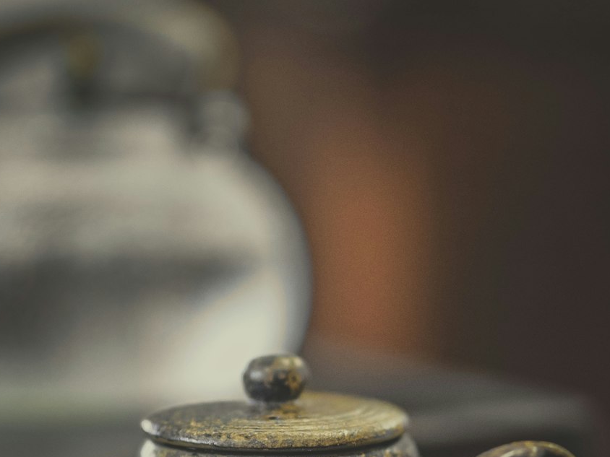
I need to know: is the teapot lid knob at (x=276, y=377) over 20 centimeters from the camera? Yes.
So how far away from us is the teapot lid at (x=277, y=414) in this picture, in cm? 49.3 centimeters.
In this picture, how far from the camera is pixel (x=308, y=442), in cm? 47.9 centimeters.
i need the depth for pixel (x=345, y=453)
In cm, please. 48.6 centimeters.
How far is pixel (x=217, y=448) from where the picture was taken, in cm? 48.2 centimeters.
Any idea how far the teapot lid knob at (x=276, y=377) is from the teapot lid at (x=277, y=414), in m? 0.010 meters.
